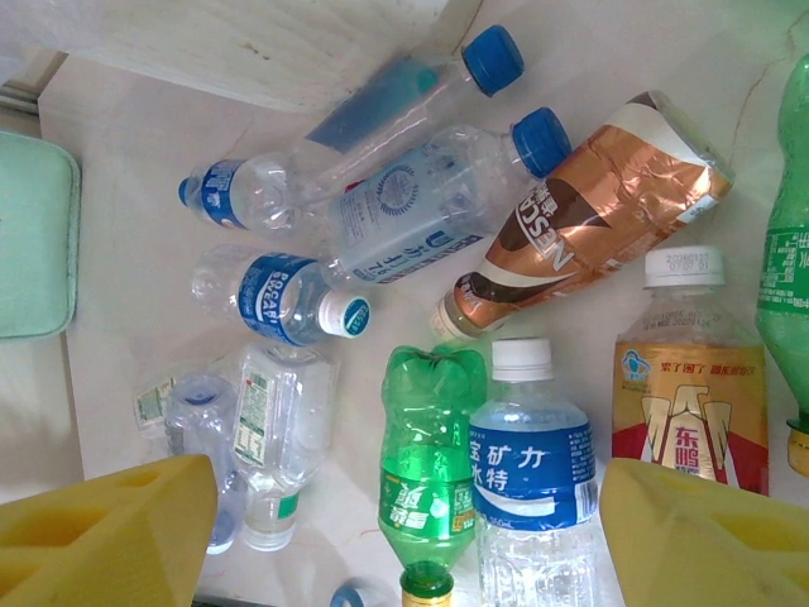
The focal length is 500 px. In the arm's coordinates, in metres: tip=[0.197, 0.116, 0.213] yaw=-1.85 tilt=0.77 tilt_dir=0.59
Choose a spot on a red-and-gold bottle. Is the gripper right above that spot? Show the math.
Red-and-gold bottle: pixel (689, 392)
Spot straight below the gripper: (616, 379)
Offset right in the image ≈ 0.030 m
Offset up in the image ≈ -0.001 m
Image right, in the arm's axes = (cos(yaw), sin(yaw)) = (cos(-1.85), sin(-1.85)) = (-0.276, -0.961)
Image up, in the arm's axes = (-sin(yaw), cos(yaw)) = (0.961, -0.276)
Move = offset right · image right + offset up · image up = 0.030 · (-0.276, -0.961) + (-0.001) · (0.961, -0.276) = (-0.009, -0.029) m
Goal = tip + move = (0.197, 0.116) + (-0.009, -0.029) = (0.188, 0.087) m
Length of the move = √((-0.009)² + (-0.029)²) = 0.030 m
Lined up (within 0.02 m)? 0.030 ≥ 0.02, so no
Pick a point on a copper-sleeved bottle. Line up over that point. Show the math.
Copper-sleeved bottle: pixel (594, 215)
Spot straight below the gripper: (616, 379)
Offset right in the image ≈ -0.006 m
Offset up in the image ≈ 0.071 m
Image right, in the arm's axes = (cos(yaw), sin(yaw)) = (cos(-1.85), sin(-1.85)) = (-0.276, -0.961)
Image up, in the arm's axes = (-sin(yaw), cos(yaw)) = (0.961, -0.276)
Move = offset right · image right + offset up · image up = -0.006 · (-0.276, -0.961) + 0.071 · (0.961, -0.276) = (0.070, -0.014) m
Goal = tip + move = (0.197, 0.116) + (0.070, -0.014) = (0.267, 0.102) m
Length of the move = √(0.070² + (-0.014)²) = 0.071 m
Lined up before the move (within 0.02 m)? 0.071 ≥ 0.02, so no
